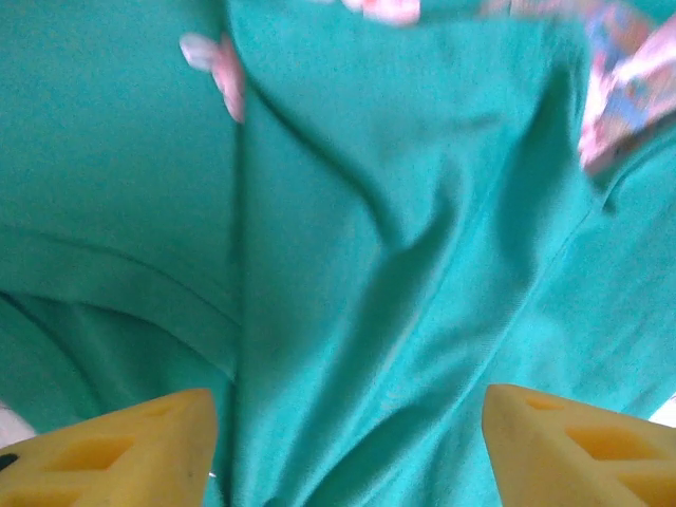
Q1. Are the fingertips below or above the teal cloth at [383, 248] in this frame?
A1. below

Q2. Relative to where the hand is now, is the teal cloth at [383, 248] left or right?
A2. right

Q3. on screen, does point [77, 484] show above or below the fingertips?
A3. below

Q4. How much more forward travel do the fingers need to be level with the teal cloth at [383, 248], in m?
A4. 0.062 meters

